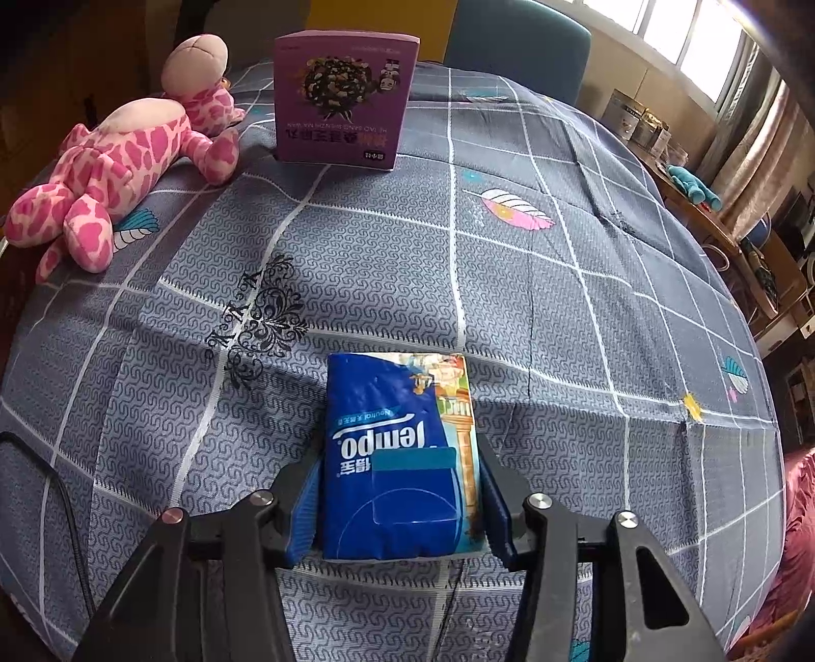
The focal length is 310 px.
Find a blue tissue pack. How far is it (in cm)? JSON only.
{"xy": [400, 476], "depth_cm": 9.0}
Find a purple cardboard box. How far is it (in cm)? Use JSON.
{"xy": [360, 90], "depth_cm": 16.1}
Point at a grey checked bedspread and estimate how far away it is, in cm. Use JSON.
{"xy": [516, 242], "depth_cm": 20.6}
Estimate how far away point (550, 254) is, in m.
0.208
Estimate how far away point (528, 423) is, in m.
0.133
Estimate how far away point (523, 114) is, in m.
0.321
